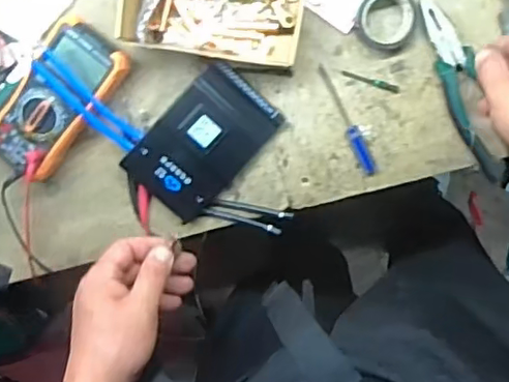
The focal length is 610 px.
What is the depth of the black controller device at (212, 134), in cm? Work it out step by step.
Opposite edges: (252, 87), (152, 197)
Real span across the line of sight ~ 16.2 cm
Span in pixels = sqrt((252 - 152)**2 + (197 - 87)**2) = 149 px
Distance from the camera = focal length * real span / span in pixels = 610 * 16.2 / 149 = 66.3 cm
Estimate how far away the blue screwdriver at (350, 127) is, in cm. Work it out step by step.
Opposite edges: (323, 65), (369, 177)
Real span across the line of sight ~ 13.0 cm
Span in pixels = sqrt((369 - 323)**2 + (177 - 65)**2) = 121 px
Distance from the camera = focal length * real span / span in pixels = 610 * 13.0 / 121 = 65.5 cm
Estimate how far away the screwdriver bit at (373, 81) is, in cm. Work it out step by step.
Opposite edges: (340, 71), (399, 91)
Real span across the line of sight ~ 6.7 cm
Span in pixels = sqrt((399 - 340)**2 + (91 - 71)**2) = 62 px
Distance from the camera = focal length * real span / span in pixels = 610 * 6.7 / 62 = 65.9 cm
